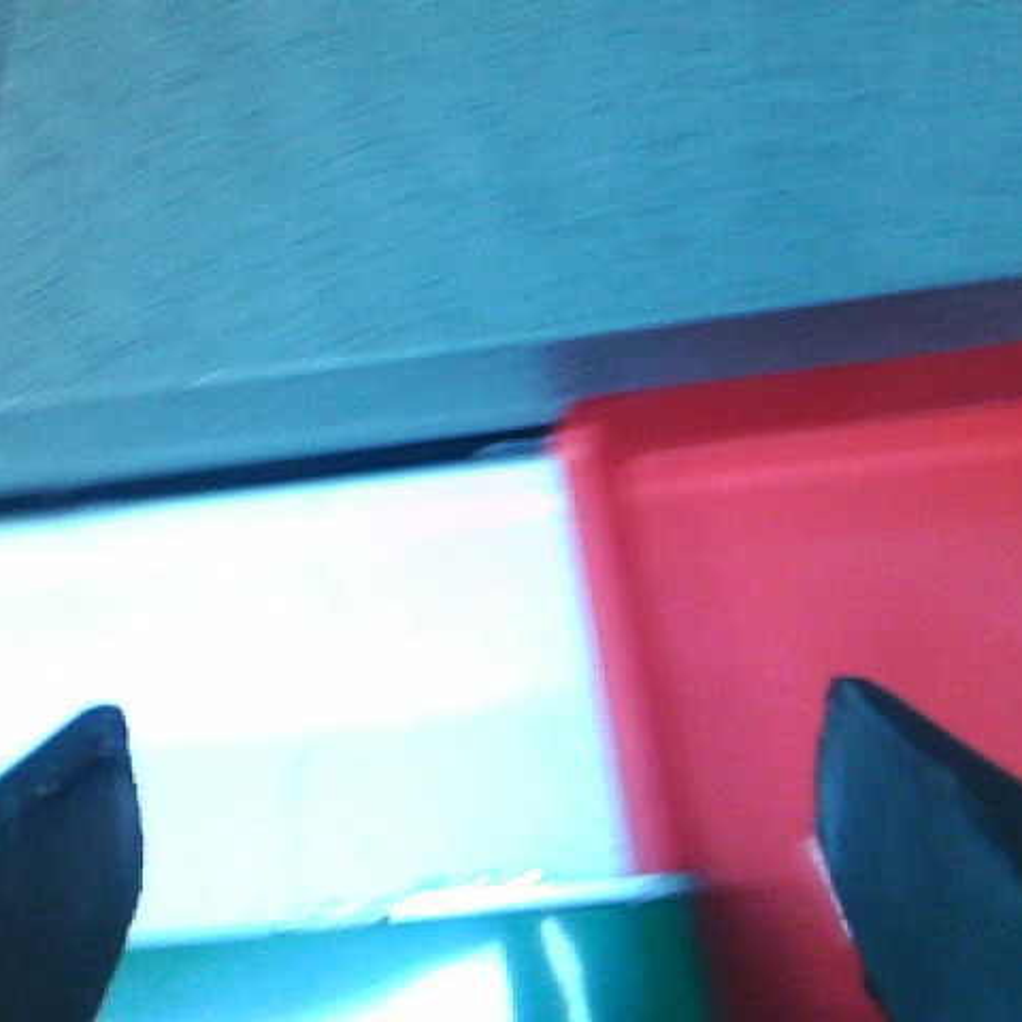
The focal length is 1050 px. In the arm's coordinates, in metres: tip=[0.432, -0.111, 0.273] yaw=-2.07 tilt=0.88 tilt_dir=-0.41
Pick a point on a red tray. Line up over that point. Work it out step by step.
Red tray: pixel (929, 526)
Where the gripper would land: (571, 956)
Error right in the image ≈ 0.134 m
Error up in the image ≈ 0.143 m
Image right, in the arm's axes = (cos(yaw), sin(yaw)) = (cos(-2.07), sin(-2.07)) = (-0.479, -0.878)
Image up, in the arm's axes = (-sin(yaw), cos(yaw)) = (0.878, -0.479)
Move = error right · image right + error up · image up = 0.134 · (-0.479, -0.878) + 0.143 · (0.878, -0.479) = (0.061, -0.186) m
Goal = tip + move = (0.432, -0.111) + (0.061, -0.186) = (0.493, -0.297) m
Length of the move = √(0.061² + (-0.186)²) = 0.196 m
Already lined up (within 0.02 m)? 0.196 ≥ 0.02, so no
